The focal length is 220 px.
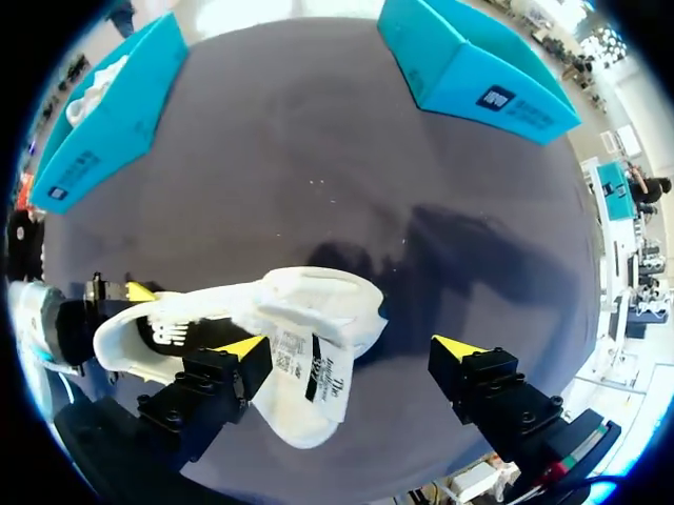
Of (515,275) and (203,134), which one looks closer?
(203,134)

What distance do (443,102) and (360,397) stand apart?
1.351 feet

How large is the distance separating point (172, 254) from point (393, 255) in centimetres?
26.4

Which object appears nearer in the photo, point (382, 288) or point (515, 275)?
point (382, 288)

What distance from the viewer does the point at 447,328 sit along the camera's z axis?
24.9 centimetres

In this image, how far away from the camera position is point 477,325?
25.7cm

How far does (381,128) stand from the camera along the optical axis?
25.1 cm

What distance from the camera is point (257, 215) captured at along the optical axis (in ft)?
0.73

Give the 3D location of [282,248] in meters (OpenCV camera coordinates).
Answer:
(-0.072, -0.010, 0.224)

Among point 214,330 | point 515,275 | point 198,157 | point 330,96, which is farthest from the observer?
point 515,275

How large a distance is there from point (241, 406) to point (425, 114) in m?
0.37

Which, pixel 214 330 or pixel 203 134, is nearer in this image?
pixel 214 330

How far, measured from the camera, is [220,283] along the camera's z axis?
0.21 metres

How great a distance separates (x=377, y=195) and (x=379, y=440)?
32.2 centimetres

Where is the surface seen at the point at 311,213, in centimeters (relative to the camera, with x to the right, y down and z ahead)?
(-4.4, -4.9, 23.1)

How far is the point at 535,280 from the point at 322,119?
1.362ft

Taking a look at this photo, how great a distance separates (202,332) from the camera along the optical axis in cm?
17.4

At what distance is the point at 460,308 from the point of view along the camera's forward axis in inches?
9.99

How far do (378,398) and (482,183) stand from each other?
0.33 metres

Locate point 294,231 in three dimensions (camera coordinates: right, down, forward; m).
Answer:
(-0.061, -0.028, 0.227)

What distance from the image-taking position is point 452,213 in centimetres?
25.9

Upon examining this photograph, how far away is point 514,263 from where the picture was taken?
27.5 cm

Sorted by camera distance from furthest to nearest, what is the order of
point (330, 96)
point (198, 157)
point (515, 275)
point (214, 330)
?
point (515, 275)
point (330, 96)
point (198, 157)
point (214, 330)
